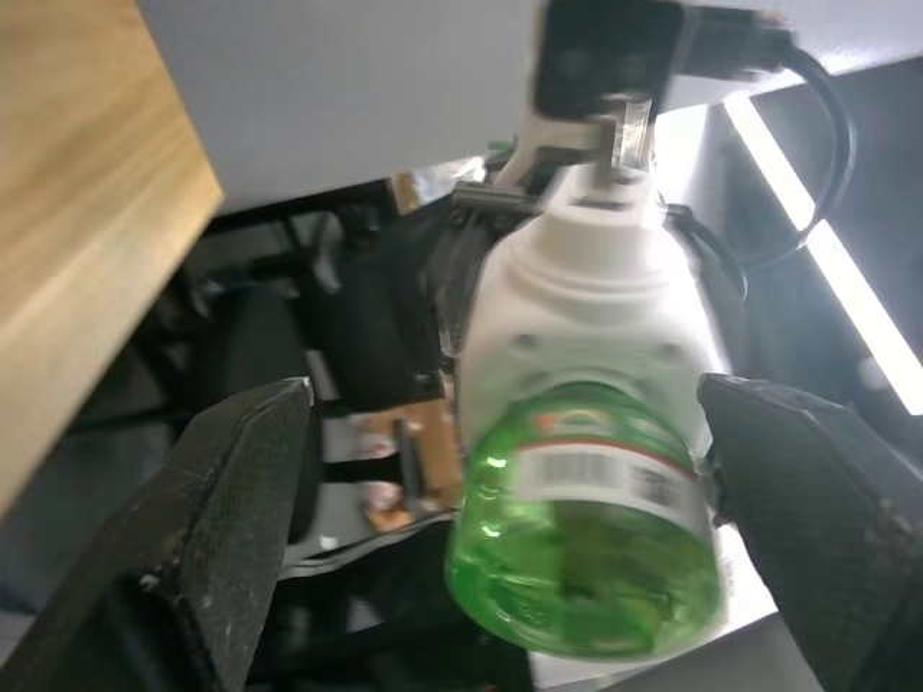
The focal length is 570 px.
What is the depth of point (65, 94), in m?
0.346
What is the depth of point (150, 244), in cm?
40.0
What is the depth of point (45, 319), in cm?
29.2
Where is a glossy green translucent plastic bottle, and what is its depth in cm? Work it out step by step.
Pixel: (581, 555)
Endpoints: (584, 384), (584, 656)
Apparent size = 656 - 384 = 272 px
Real size ≈ 4.6 cm
Distance = focal length · real size / apparent size = 570 · 4.6 / 272 = 9.6 cm
